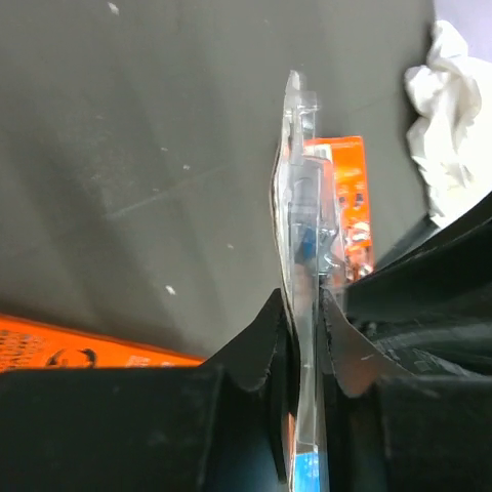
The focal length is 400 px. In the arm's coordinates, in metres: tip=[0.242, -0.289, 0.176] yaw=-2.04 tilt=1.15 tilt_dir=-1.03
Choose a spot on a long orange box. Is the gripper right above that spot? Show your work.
Long orange box: at (2, 342)
Where the gripper would land: (113, 278)
Error right in the picture ≈ -0.064 m
Error up in the picture ≈ -0.027 m
Picture right, in the arm's axes = (cos(yaw), sin(yaw)) = (cos(-2.04), sin(-2.04)) = (-0.452, -0.892)
Picture up, in the arm's axes = (-sin(yaw), cos(yaw)) = (0.892, -0.452)
Move = error right · picture right + error up · picture up = -0.064 · (-0.452, -0.892) + (-0.027) · (0.892, -0.452) = (0.005, 0.069) m
Goal = tip + move = (0.242, -0.289) + (0.005, 0.069) = (0.247, -0.220) m
Distance to move = √(0.005² + 0.069²) = 0.069 m
Lined up (within 0.02 m)? 0.069 ≥ 0.02, so no
